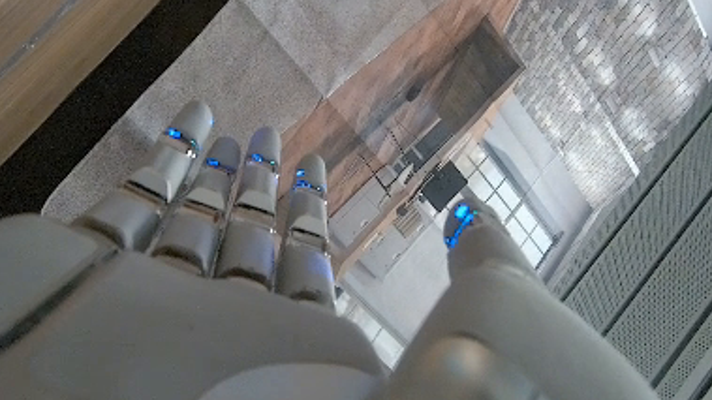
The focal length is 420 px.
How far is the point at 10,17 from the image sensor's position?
0.945ft

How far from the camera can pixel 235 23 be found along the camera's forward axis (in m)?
0.585

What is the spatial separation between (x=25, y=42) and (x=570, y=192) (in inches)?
35.17

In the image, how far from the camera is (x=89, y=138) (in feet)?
1.923

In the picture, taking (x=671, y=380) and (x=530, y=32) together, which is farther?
(x=671, y=380)

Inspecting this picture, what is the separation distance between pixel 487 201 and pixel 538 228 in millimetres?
133

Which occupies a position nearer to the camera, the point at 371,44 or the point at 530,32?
the point at 371,44

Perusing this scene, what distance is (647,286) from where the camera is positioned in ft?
4.887

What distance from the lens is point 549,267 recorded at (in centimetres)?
88.6

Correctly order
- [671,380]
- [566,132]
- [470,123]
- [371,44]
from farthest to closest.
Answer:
1. [671,380]
2. [566,132]
3. [470,123]
4. [371,44]

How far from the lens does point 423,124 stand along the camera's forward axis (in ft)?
2.377

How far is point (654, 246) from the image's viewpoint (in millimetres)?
1551

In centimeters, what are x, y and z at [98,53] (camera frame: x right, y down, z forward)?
(-35.2, -18.5, 53.3)

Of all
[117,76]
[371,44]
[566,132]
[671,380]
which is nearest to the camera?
[117,76]

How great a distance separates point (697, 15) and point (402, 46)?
64.8 cm

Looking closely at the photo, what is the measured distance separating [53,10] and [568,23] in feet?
2.636

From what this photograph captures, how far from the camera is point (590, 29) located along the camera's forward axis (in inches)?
31.68

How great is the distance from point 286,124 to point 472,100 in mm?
335

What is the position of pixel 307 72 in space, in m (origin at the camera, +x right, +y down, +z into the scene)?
(-0.078, -0.185, 0.637)

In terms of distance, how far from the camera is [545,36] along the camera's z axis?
30.50 inches

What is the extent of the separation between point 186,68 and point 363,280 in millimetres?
434

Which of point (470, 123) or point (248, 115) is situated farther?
point (470, 123)

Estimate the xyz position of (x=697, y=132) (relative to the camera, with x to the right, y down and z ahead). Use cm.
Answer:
(130.8, -24.6, 171.3)
